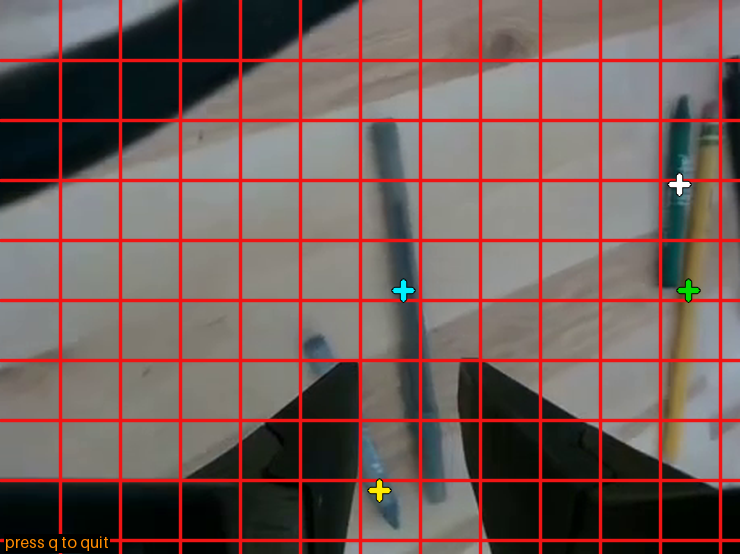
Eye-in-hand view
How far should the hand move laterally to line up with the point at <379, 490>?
left 0.2 inches

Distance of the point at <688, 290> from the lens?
10.2 inches

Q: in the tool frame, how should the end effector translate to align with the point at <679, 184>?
right 5.2 inches and up 0.9 inches

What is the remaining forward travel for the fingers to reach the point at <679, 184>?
5.7 inches

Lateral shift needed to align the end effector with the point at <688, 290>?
right 5.9 inches

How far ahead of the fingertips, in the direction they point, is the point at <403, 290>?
3.5 inches

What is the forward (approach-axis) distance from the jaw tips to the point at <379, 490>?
2.7 inches

